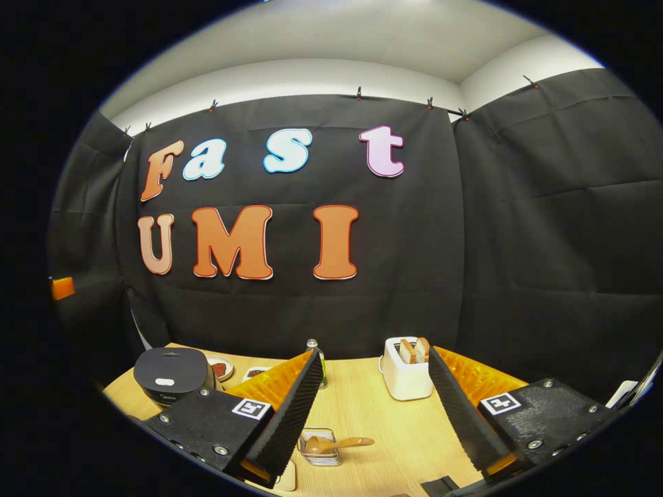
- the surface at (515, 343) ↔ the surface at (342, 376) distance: 66 cm
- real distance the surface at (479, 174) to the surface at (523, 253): 46 cm
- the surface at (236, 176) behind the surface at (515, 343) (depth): 32 cm
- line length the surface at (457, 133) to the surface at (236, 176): 112 cm
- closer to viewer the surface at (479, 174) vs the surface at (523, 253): the surface at (523, 253)
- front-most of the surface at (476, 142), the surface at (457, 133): the surface at (476, 142)
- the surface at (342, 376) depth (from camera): 66 cm
